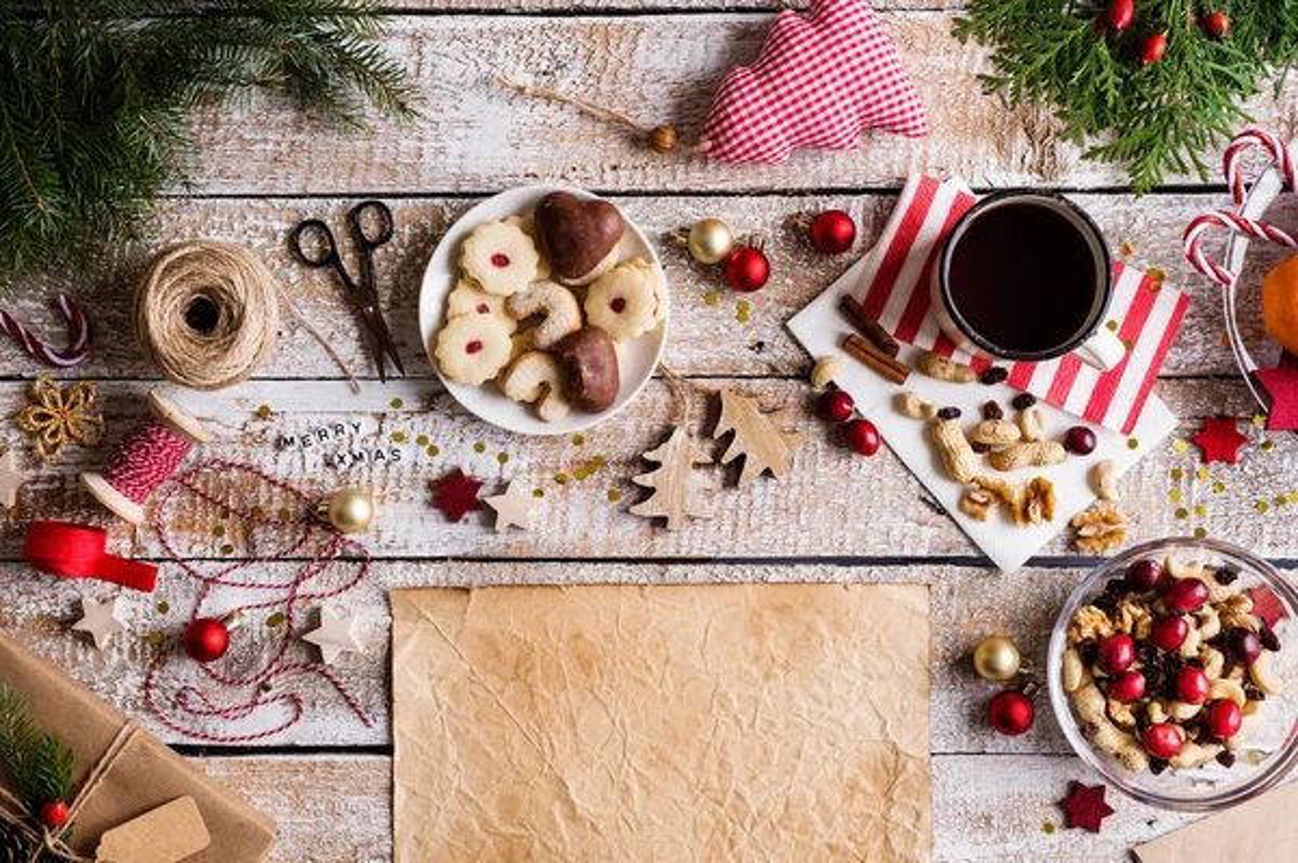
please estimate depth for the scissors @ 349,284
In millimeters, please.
926
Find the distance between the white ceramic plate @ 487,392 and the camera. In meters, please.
0.912
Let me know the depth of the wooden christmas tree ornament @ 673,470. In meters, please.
0.932
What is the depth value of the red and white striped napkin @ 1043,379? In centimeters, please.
93.2
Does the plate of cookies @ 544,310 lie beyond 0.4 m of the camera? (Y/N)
Y
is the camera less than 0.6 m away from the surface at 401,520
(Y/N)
N
